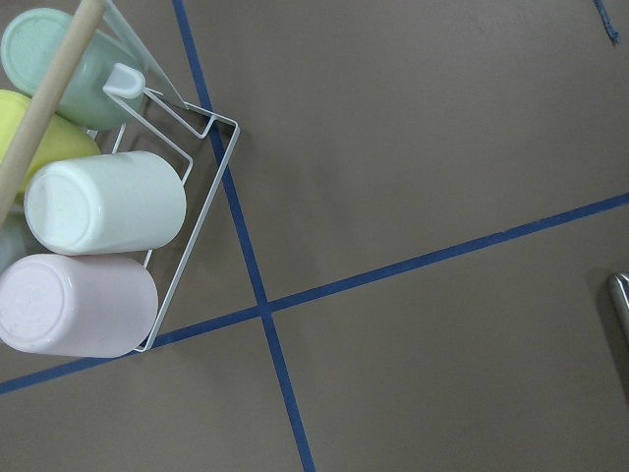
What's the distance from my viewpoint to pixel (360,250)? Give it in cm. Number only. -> 43.0
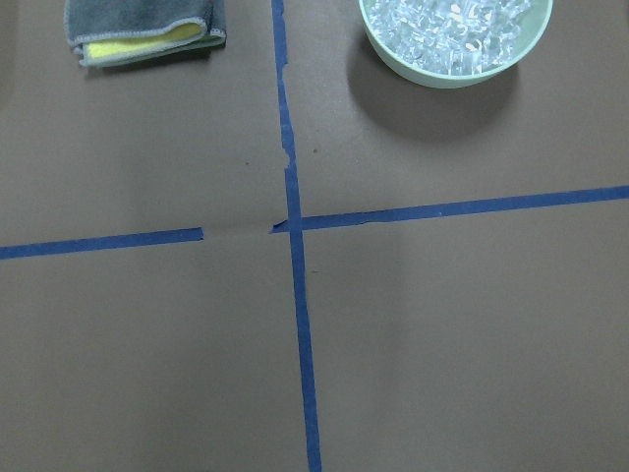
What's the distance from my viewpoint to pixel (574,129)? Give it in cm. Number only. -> 35.5
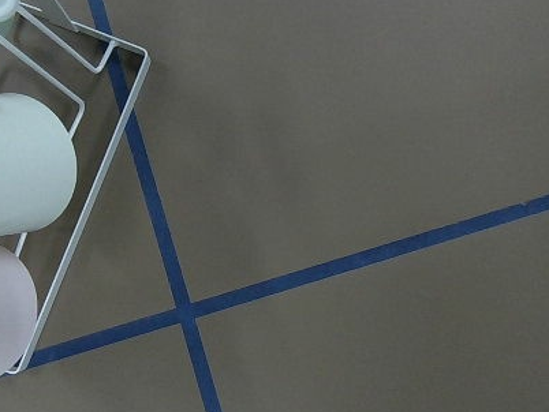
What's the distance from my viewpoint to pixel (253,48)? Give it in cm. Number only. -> 43.7
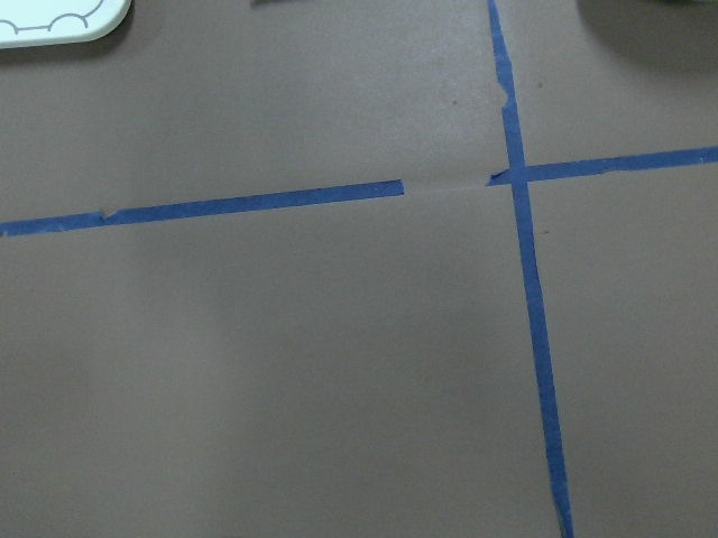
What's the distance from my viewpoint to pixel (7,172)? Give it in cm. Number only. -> 34.2
